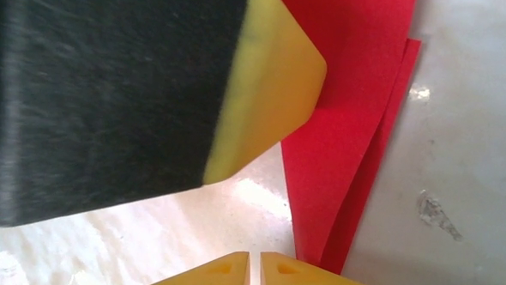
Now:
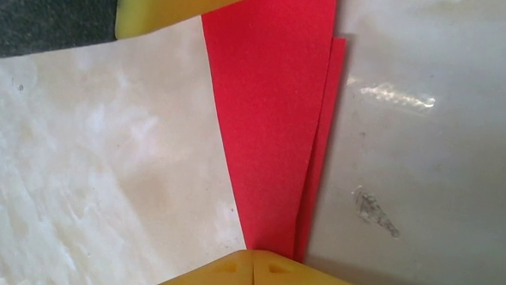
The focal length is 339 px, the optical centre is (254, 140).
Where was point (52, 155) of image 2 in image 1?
hidden
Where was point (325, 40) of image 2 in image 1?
[401, 47]
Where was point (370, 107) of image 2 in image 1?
[442, 116]
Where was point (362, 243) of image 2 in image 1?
[421, 244]
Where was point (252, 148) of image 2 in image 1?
[313, 146]
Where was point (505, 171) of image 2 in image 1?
out of view
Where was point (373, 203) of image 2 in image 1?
[437, 207]
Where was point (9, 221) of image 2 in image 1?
hidden
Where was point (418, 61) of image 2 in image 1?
[498, 75]
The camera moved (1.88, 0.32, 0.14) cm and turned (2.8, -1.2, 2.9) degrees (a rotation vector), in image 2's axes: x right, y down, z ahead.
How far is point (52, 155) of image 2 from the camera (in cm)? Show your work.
In image 1: hidden, so can't triangulate
Depth by eye: about 15.5 cm
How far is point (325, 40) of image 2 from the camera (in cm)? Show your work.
In image 1: (401, 47)
Lens distortion: small
Corrected for the turn = (401, 47) rotated by (-2.8, 1.2, -2.9) degrees = (403, 56)
Disparity in x = 403 - 325 = 78 px
Pixels from centre = 403 - 254 = 149 px
Depth = (focal length * move right - pixels from centre * move ahead) / disparity = (339 * 1.88 - 149 * 0.14) / 78 = (637.32 - 20.86) / 78 = 616.46 / 78 = 7.9 cm
